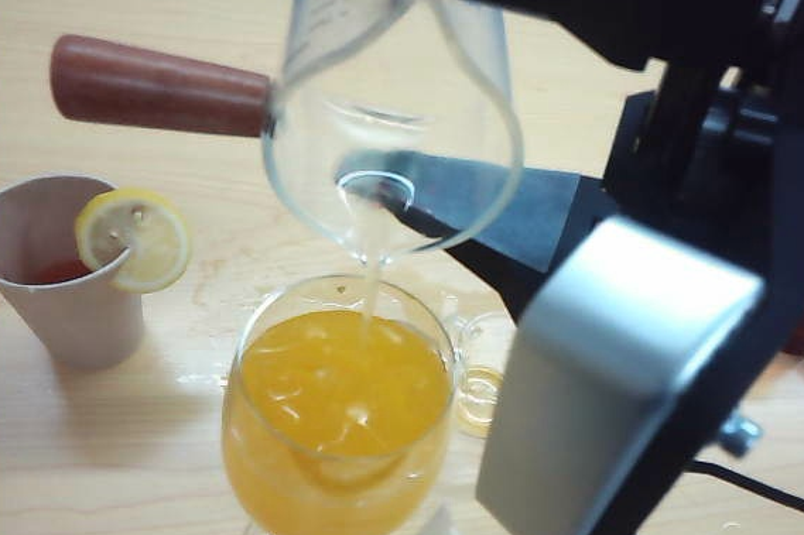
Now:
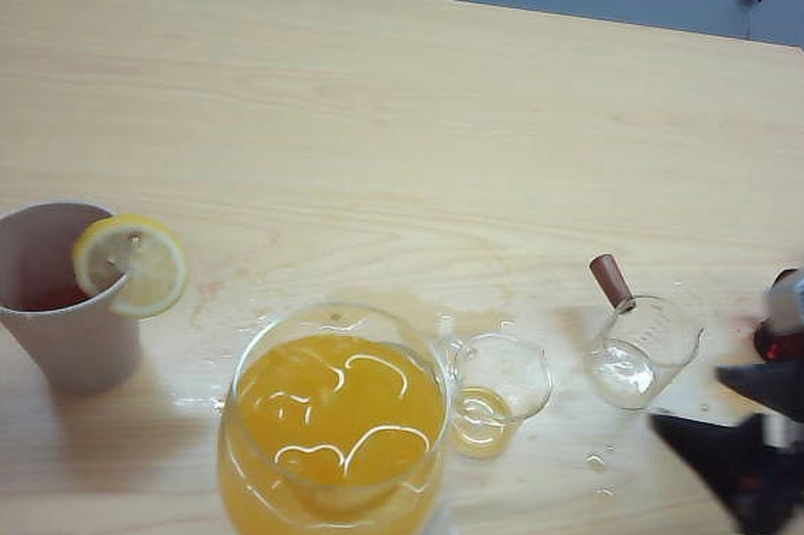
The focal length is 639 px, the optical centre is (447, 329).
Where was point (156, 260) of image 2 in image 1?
[158, 234]
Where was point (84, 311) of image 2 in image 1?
[86, 285]
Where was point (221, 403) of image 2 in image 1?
[224, 380]
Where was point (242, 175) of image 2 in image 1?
[244, 152]
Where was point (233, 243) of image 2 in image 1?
[236, 220]
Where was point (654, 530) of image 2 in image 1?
[657, 509]
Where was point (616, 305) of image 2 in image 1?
hidden
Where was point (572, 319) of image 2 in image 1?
hidden
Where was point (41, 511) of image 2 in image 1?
[45, 486]
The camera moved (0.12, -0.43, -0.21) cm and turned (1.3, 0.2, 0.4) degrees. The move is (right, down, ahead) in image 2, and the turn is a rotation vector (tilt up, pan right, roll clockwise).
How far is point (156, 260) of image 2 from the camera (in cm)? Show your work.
In image 1: (158, 234)
Lens distortion: small
Without the rotation = (158, 234) rotated by (-1.3, -0.2, -0.4) degrees = (156, 251)
Disparity in y = 251 - 260 = -9 px, too small to triangulate
Depth by eye ≈ 32.5 cm
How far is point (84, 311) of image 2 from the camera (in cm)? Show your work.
In image 1: (86, 285)
Lens distortion: small
Without the rotation = (86, 285) rotated by (-1.3, -0.2, -0.4) degrees = (83, 302)
Disparity in y = 302 - 311 = -9 px, too small to triangulate
Depth by eye ≈ 30.9 cm
